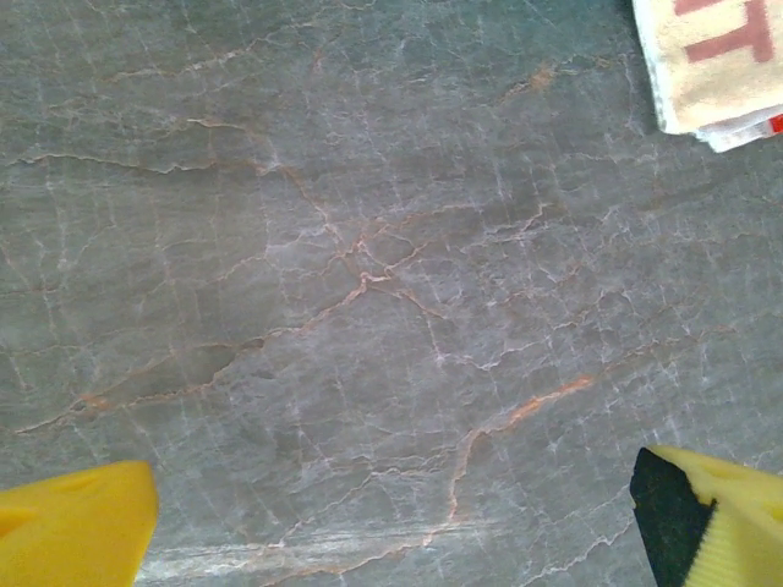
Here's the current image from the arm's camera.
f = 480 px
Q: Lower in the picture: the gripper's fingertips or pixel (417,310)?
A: The gripper's fingertips
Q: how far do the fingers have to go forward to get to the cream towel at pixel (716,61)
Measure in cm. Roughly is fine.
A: 23 cm
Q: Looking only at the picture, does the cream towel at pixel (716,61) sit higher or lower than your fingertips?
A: Higher
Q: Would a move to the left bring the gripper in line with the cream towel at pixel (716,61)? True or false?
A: False
